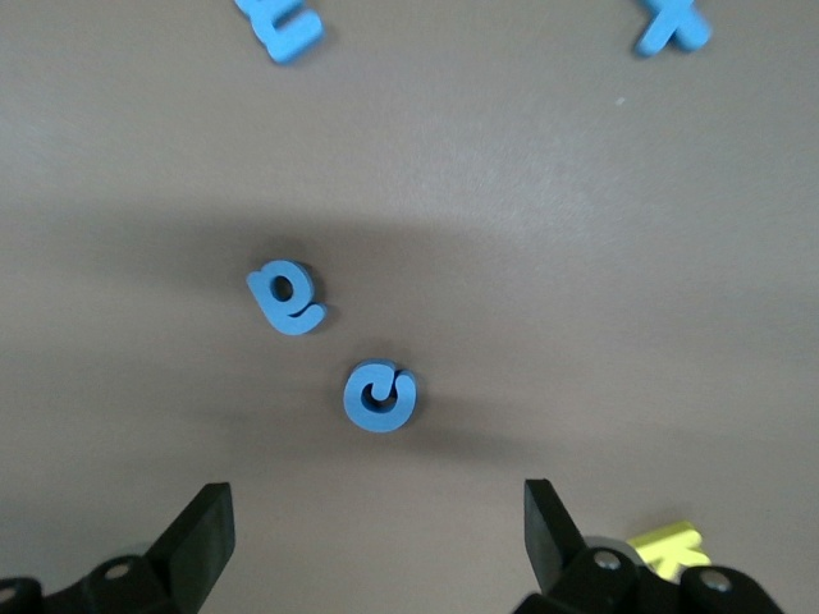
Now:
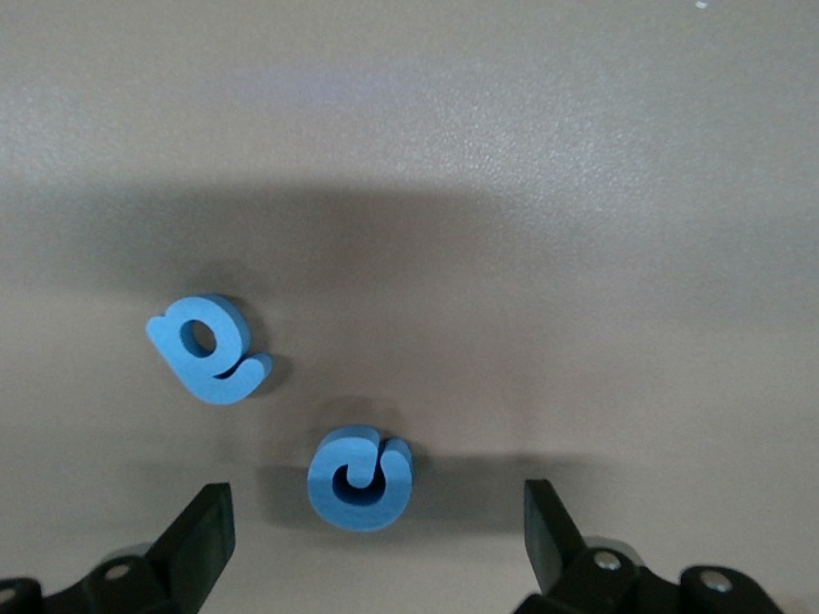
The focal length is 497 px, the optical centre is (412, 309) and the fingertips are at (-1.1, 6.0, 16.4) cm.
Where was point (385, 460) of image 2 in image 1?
[398, 382]
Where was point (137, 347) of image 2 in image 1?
[236, 292]
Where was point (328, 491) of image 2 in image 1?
[357, 401]
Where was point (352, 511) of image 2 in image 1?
[372, 416]
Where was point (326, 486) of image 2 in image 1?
[356, 397]
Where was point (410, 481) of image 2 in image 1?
[414, 399]
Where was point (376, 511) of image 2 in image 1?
[389, 417]
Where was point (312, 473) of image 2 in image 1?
[348, 388]
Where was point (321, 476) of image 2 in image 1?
[354, 390]
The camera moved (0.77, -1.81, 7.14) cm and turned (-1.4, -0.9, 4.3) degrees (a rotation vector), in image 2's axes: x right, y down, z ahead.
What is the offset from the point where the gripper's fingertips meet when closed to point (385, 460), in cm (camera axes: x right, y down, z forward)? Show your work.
In image 1: (398, 382)
Lens distortion: small
Corrected for the turn = (398, 382) rotated by (1.4, 0.9, -4.3) degrees = (411, 370)
Disparity in y = 370 - 460 = -90 px
Pixels from centre = 370 - 309 = 61 px
Depth = (focal length * move down - pixels from centre * move ahead) / disparity = (497 * (-1.81) - 61 * 7.14) / (-90) = (-899.57 - 435.54) / (-90) = -1335.11 / (-90) = 14.8 cm
Right of the camera = (x - centre x) * depth / focal length = (385 - 412) * 14.8 / 497 = -0.8 cm
Down from the camera = (y - centre y) * depth / focal length = (460 - 309) * 14.8 / 497 = 4.5 cm
From the fingertips = (right, down, depth) - fingertips = (-0.8, 4.5, 14.8) - (-1.1, 6.0, 16.4) = (0.3, -1.5, -1.6) cm
Between the fingers? maybe
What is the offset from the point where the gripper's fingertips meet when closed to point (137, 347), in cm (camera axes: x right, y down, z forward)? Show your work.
In image 1: (236, 292)
Lens distortion: small
Corrected for the turn = (236, 292) rotated by (1.4, 0.9, -4.3) degrees = (243, 293)
Disparity in x = 243 - 137 = 106 px
Pixels from centre = 243 - 412 = -169 px
Depth = (focal length * move right - pixels from centre * move ahead) / disparity = (497 * 0.77 - (-169) * 7.14) / 106 = (382.69 - (-1206.66)) / 106 = 1589.35 / 106 = 15.0 cm
Right of the camera = (x - centre x) * depth / focal length = (137 - 412) * 15.0 / 497 = -8.3 cm
Down from the camera = (y - centre y) * depth / focal length = (347 - 309) * 15.0 / 497 = 1.1 cm
From the fingertips = (right, down, depth) - fingertips = (-8.3, 1.1, 15.0) - (-1.1, 6.0, 16.4) = (-7.2, -4.9, -1.4) cm
Between the fingers? no
